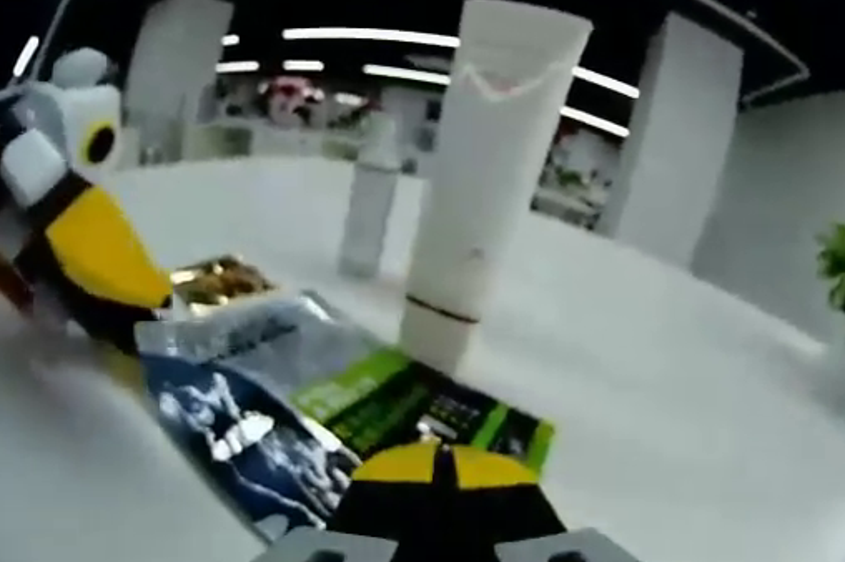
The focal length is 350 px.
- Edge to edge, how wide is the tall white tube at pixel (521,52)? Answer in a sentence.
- My estimate is 1.8 in.
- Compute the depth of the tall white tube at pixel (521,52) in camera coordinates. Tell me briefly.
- Around 4.9 in.
